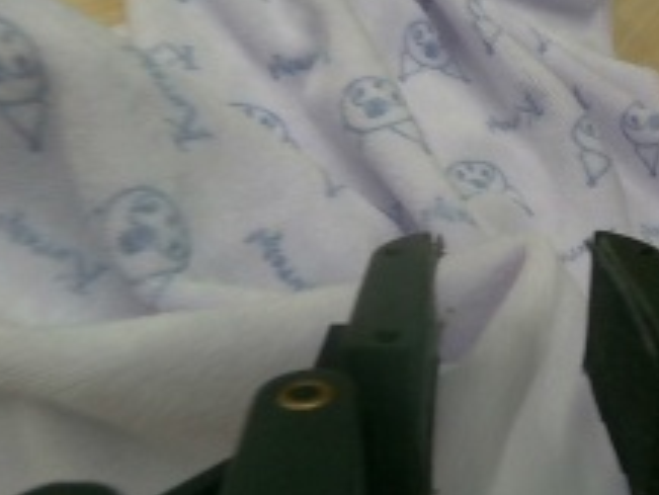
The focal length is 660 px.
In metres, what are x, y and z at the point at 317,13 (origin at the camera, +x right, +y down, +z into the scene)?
(-0.003, -0.078, 0.225)

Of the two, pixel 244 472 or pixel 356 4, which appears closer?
pixel 244 472

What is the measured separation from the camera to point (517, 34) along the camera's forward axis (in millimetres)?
242

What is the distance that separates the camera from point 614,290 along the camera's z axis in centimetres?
8.6

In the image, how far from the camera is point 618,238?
3.98 inches

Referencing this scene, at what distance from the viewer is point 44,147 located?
0.552 ft

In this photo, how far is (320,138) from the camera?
0.675 ft

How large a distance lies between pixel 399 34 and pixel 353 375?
0.189 meters

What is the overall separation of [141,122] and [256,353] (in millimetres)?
85

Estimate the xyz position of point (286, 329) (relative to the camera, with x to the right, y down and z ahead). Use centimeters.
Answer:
(-0.7, 1.4, 11.8)

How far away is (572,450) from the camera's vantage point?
0.113 meters

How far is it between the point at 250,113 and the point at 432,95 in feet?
0.212

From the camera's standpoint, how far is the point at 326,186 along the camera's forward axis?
0.622 ft

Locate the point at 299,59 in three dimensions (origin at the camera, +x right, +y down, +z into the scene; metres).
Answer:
(-0.009, -0.061, 0.218)

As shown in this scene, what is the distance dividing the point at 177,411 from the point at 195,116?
0.304 feet

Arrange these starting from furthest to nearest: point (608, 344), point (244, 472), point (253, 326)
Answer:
point (253, 326) → point (608, 344) → point (244, 472)

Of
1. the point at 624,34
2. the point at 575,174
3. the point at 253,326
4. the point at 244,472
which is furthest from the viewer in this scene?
the point at 624,34

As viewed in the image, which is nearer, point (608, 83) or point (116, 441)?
point (116, 441)

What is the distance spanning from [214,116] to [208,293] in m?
0.051

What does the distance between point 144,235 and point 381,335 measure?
10.8 centimetres

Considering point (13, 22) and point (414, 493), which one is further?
point (13, 22)

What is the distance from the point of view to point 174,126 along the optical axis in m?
0.182

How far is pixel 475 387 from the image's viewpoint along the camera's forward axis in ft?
0.369
